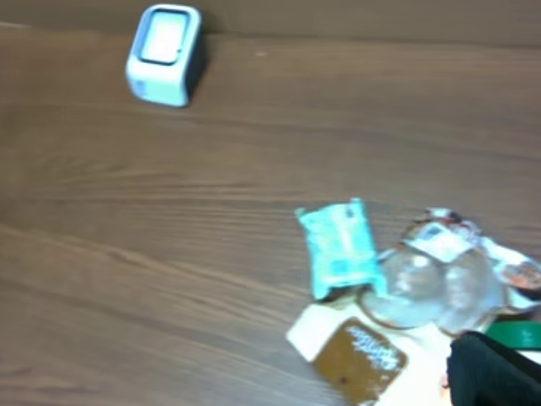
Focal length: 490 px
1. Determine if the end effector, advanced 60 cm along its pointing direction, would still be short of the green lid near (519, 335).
no
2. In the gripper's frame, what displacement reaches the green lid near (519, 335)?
The gripper should go 25.7 cm right, 22.4 cm down and 25.0 cm forward.
